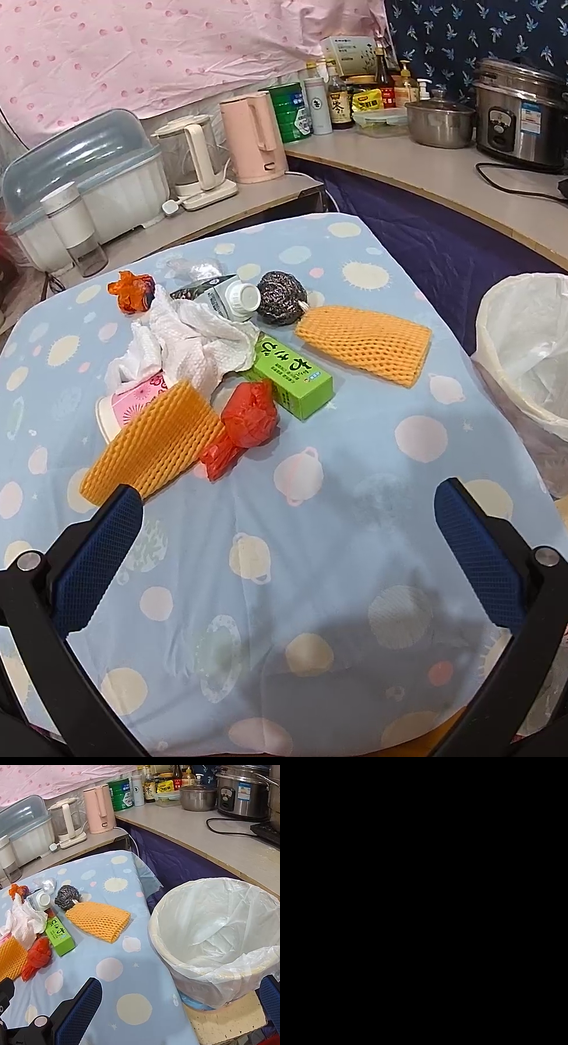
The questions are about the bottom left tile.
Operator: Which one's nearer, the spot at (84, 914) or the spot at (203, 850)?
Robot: spot at (84, 914)
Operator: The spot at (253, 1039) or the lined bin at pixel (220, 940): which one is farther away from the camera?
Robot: spot at (253, 1039)
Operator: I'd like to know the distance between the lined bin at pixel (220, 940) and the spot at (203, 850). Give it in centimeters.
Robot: 25.4
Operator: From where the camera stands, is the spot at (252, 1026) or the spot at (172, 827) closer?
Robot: spot at (252, 1026)
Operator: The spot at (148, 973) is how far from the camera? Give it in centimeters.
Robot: 30.4
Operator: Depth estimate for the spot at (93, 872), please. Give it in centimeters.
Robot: 55.6
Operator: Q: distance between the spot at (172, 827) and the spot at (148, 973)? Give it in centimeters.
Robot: 55.5
